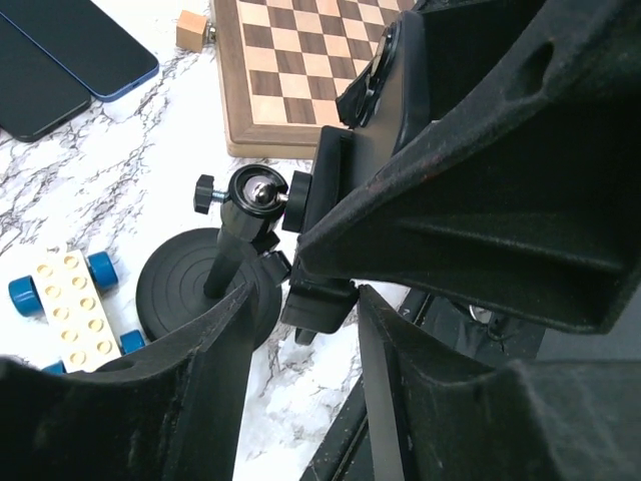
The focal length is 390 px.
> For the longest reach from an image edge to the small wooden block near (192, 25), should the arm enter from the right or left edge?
right
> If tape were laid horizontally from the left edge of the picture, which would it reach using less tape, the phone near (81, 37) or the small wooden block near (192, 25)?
the phone
